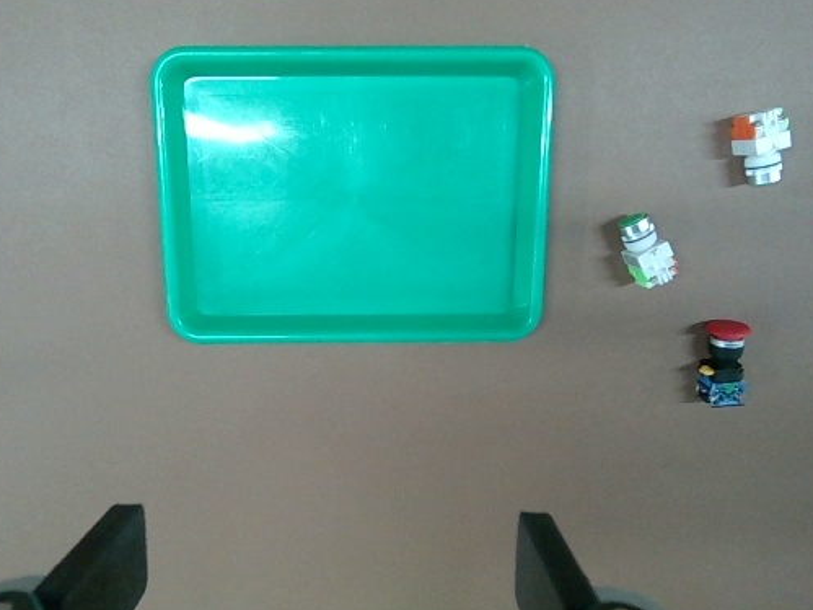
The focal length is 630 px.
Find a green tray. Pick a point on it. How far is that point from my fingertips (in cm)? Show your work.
Where the fingertips would meet: at (332, 549), depth: about 16.4 cm
Green tray: at (354, 193), depth: about 56.9 cm
Forward = object depth - fingertip depth = 56.9 - 16.4 = 40.5 cm
Right of the fingertips: about -0.5 cm
Down from the fingertips: about -16.7 cm
Straight-line distance = sqrt(forward^2 + right^2 + down^2) = sqrt(40.5^2 + (-0.5)^2 + (-16.7)^2) = 43.8 cm
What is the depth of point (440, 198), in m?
0.571
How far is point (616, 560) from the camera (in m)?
0.663
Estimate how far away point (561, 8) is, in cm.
53.8
